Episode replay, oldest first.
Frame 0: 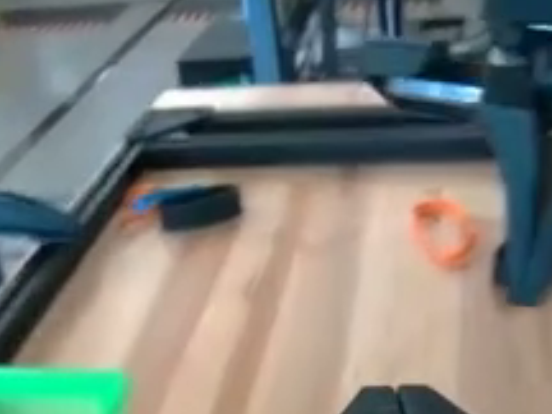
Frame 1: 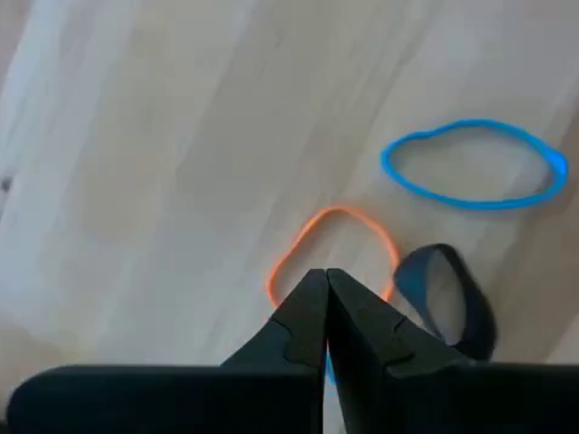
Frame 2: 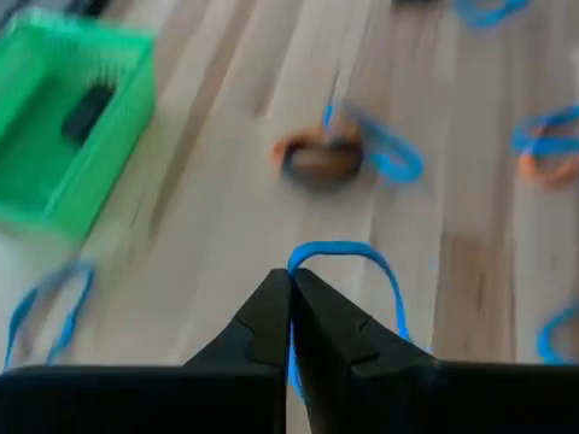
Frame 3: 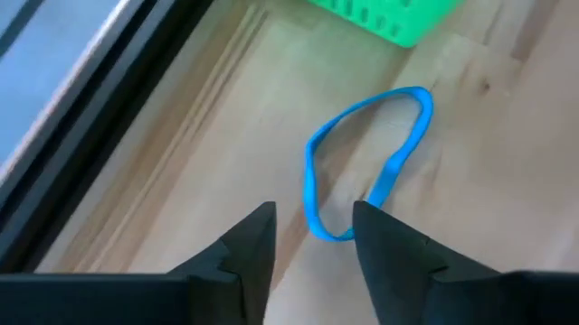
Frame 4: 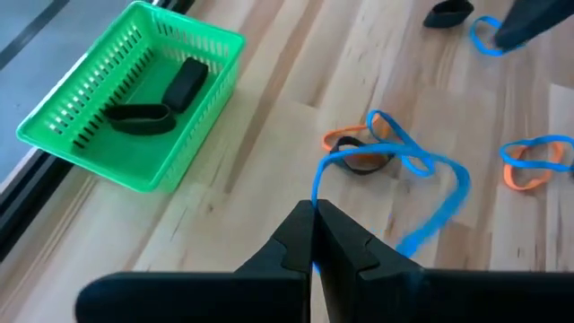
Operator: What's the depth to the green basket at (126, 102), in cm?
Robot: 27.5
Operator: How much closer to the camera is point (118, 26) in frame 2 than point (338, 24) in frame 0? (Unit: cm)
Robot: 236.5
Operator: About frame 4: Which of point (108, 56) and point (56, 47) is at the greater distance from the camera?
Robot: point (56, 47)
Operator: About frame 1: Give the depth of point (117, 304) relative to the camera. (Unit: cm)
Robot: 18.5
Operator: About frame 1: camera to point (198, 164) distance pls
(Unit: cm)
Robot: 17.4
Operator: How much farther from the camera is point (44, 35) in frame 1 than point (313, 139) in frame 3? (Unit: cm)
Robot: 4.7
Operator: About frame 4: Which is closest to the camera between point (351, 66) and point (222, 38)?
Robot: point (222, 38)
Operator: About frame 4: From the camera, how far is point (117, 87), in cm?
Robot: 26.6
